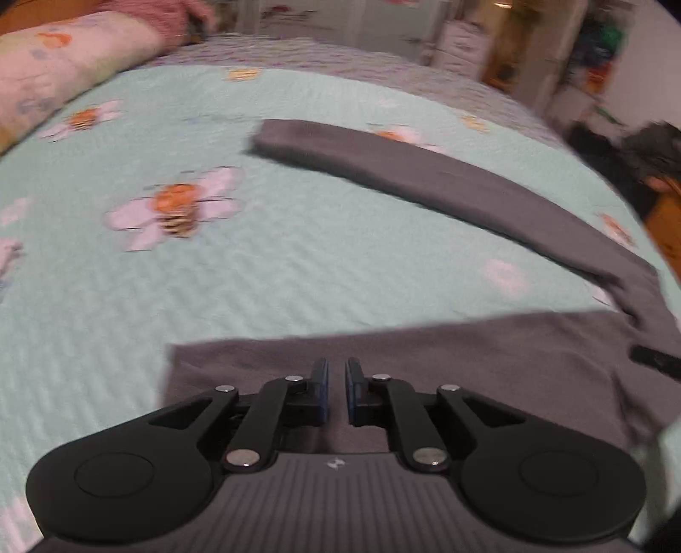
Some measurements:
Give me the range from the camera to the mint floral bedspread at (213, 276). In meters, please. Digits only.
0.230
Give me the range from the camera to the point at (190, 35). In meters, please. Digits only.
0.849
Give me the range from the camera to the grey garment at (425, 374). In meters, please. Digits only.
0.203
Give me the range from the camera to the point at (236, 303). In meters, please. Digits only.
0.219
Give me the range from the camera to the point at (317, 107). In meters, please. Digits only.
0.496
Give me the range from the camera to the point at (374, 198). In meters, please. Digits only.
0.333
